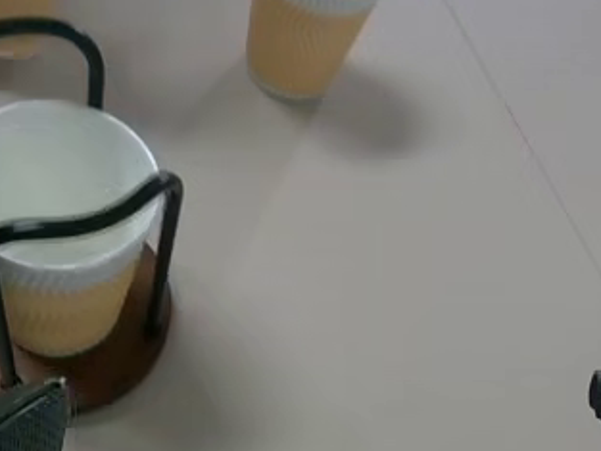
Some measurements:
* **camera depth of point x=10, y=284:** 24.4 centimeters
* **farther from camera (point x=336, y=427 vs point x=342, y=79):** point x=342, y=79
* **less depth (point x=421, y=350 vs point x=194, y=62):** point x=421, y=350
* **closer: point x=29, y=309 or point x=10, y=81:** point x=29, y=309
